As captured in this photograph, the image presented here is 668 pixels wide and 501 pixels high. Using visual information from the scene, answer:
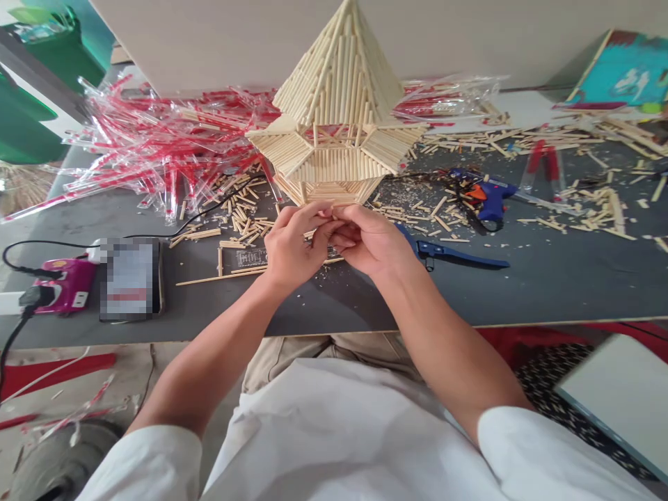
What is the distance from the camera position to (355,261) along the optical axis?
0.259 meters

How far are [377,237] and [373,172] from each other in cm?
11.6

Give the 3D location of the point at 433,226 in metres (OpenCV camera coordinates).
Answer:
(0.156, -0.051, 0.381)

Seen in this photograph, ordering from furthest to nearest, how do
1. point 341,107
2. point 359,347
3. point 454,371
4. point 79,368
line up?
point 79,368 > point 359,347 > point 454,371 > point 341,107

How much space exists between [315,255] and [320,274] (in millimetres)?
92

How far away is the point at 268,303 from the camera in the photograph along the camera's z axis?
0.807 ft

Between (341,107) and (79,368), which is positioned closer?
(341,107)

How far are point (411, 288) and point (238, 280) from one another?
23.0 cm

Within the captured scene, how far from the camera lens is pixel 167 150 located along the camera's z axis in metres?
0.355

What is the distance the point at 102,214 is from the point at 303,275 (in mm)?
405

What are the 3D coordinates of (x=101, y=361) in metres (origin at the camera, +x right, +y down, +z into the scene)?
(-0.980, 0.628, 0.782)

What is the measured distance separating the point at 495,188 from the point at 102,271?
63.1cm

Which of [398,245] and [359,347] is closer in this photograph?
[398,245]

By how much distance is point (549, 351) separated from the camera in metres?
0.530

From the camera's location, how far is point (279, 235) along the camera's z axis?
21.4cm

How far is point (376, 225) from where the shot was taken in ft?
0.746

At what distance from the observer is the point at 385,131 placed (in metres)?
0.300

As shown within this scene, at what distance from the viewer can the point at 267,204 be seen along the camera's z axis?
37.2cm

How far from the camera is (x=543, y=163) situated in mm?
460

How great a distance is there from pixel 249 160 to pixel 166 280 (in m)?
0.322

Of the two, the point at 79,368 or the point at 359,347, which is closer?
the point at 359,347

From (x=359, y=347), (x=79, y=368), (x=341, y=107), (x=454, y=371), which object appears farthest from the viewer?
(x=79, y=368)

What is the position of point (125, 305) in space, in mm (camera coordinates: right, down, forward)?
(-272, 96, 249)
